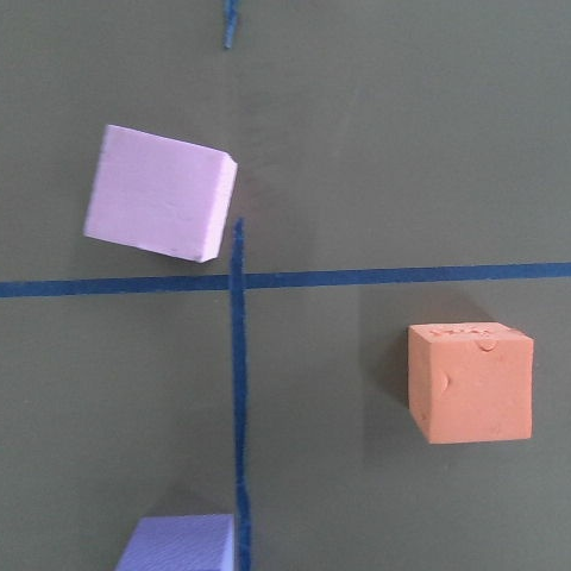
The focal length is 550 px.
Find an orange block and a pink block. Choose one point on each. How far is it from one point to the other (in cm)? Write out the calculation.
Orange block: at (469, 368), depth ≈ 32.1 cm
Pink block: at (162, 190), depth ≈ 31.5 cm
Offset across the image ≈ 20.4 cm
Depth offset = 32.1 - 31.5 = 0.6 cm
Total distance = √(offset across the image² + depth offset²) = √(20.4² + 0.6²) = 20.4 cm
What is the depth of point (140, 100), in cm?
36.9
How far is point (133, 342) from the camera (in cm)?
38.4
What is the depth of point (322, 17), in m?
0.37
